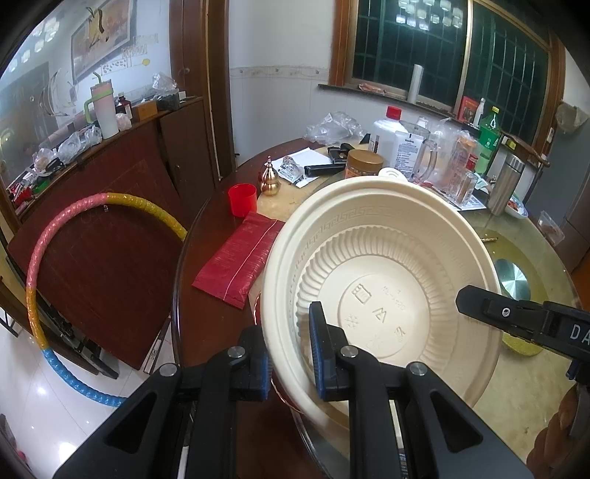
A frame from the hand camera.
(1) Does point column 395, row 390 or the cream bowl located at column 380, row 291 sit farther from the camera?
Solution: the cream bowl located at column 380, row 291
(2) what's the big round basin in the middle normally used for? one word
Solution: Washing
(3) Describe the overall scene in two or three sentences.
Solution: A black gripper is in front of a cluttered round table in a home, with a large plastic basin tilted up in the middle of the view. Bottles, papers, plastic bags and a red packet are spread over the table. A multicoloured hoop is at the left by a dark wood cabinet, and a window with a wooden frame is at the back.
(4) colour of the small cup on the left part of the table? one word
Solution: Red
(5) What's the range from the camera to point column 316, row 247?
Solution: Looks like 137mm.
